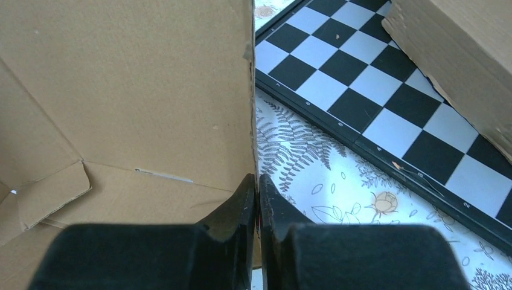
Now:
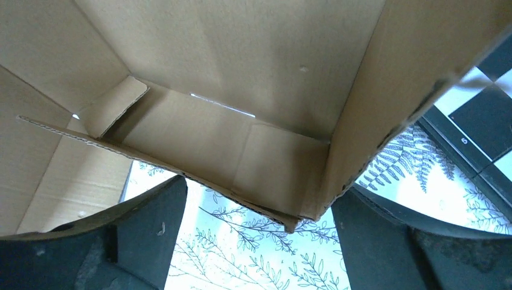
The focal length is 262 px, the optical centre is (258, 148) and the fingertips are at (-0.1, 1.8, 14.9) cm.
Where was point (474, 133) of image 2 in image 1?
[344, 117]
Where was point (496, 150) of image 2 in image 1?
[361, 124]
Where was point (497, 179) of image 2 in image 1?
[367, 144]
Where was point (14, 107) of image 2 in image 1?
out of view
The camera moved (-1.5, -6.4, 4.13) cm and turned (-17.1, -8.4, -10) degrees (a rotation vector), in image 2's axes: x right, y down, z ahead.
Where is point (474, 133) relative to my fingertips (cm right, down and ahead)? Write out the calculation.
Same point in image 1: (344, 117)
Lens distortion: small
Without the rotation = (344, 117) rotated by (17.1, 8.4, 10) degrees = (410, 50)
Parallax in y = 50 − 133 = -83 px
Pixels from centre = 50 − 148 = -98 px
Depth = (focal length × move down − pixels from centre × move ahead) / parallax = (262 × (-6.4) − (-98) × 4.13) / (-83) = (-1676.8 − (-404.74)) / (-83) = -1272.06 / (-83) = 15.3 cm
Right of the camera ≈ 12.8 cm
Down from the camera ≈ -0.8 cm
From the fingertips = (right, down, depth) − fingertips = (12.8, -0.8, 15.3) − (-0.1, 1.8, 14.9) = (12.9, -2.6, 0.4) cm
Between the fingers? no
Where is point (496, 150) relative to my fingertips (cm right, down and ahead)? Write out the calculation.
Same point in image 1: (361, 124)
Lens distortion: small
Without the rotation = (361, 124) rotated by (17.1, 8.4, 10) degrees = (428, 61)
Parallax in y = 61 − 150 = -89 px
Pixels from centre = 61 − 148 = -87 px
Depth = (focal length × move down − pixels from centre × move ahead) / parallax = (262 × (-6.4) − (-87) × 4.13) / (-89) = (-1676.8 − (-359.31)) / (-89) = -1317.49 / (-89) = 14.8 cm
Right of the camera ≈ 13.7 cm
Down from the camera ≈ 0.2 cm
From the fingertips = (right, down, depth) − fingertips = (13.7, 0.2, 14.8) − (-0.1, 1.8, 14.9) = (13.8, -1.6, -0.1) cm
Between the fingers? no
